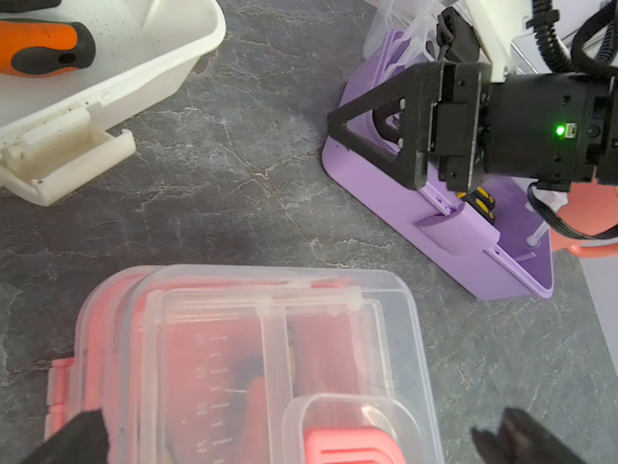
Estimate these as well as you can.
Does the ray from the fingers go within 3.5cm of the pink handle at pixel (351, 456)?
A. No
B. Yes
A.
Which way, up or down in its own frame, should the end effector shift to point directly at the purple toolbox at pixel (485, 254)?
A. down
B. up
A.
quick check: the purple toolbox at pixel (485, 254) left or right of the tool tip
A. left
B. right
B.
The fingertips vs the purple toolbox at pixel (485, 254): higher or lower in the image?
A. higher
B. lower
B.
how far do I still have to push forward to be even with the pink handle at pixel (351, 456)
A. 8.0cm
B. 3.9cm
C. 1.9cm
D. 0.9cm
B.
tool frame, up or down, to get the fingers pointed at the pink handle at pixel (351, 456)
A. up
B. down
B.
